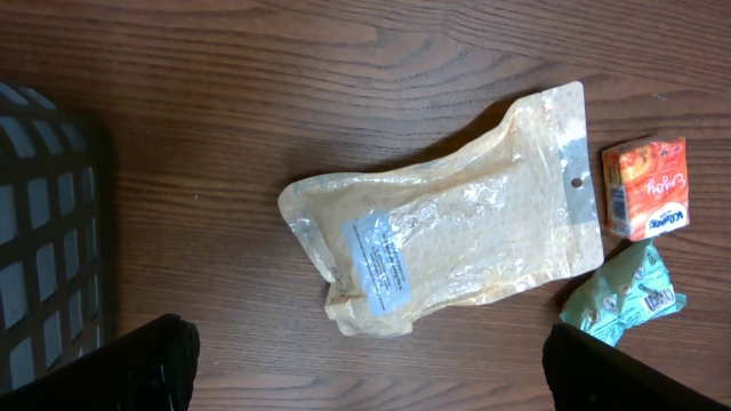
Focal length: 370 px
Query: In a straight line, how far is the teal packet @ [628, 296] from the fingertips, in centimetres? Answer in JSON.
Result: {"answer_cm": 29.7}
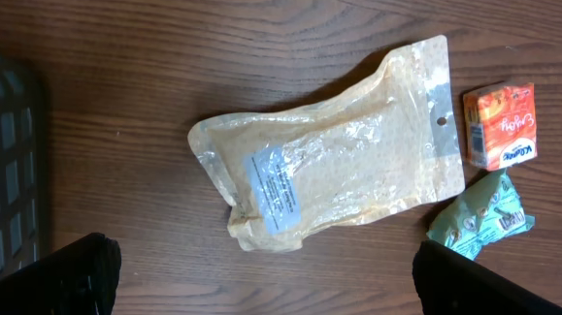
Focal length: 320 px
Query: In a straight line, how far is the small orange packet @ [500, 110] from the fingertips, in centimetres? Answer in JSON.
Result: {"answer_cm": 29.0}
